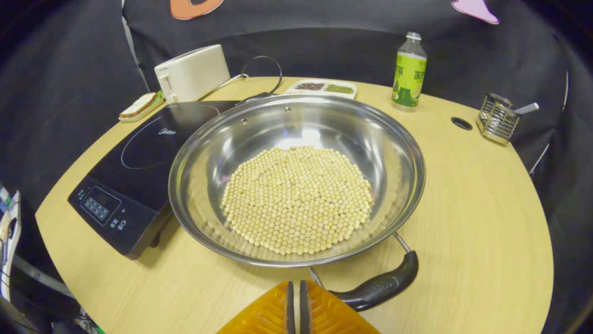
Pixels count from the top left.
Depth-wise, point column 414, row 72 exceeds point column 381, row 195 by five inches.
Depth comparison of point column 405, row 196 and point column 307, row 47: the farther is point column 307, row 47.
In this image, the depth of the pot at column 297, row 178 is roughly eleven inches.
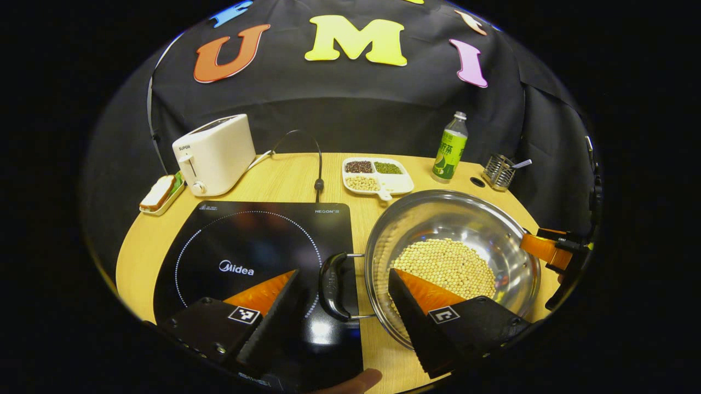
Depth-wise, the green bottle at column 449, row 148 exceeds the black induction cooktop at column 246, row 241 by six inches.
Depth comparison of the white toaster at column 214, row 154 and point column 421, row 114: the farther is point column 421, row 114.
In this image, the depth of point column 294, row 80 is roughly sixteen inches.
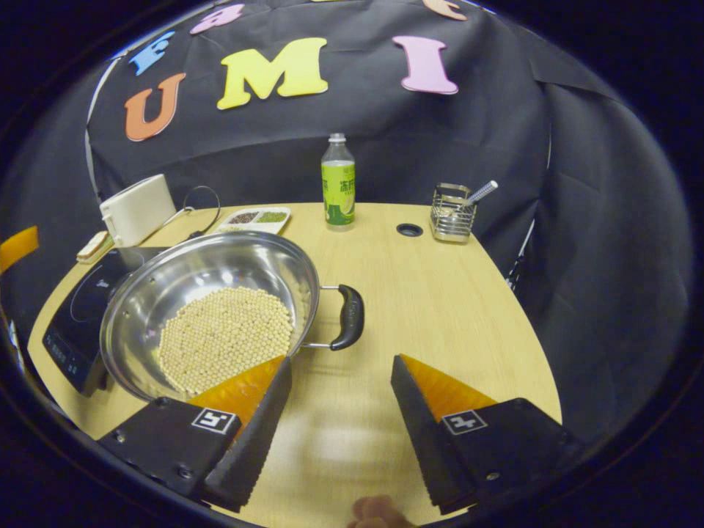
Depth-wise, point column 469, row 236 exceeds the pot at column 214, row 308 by six inches.
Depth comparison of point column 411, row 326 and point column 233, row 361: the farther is point column 411, row 326.
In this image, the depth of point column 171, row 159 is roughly twenty-three inches.
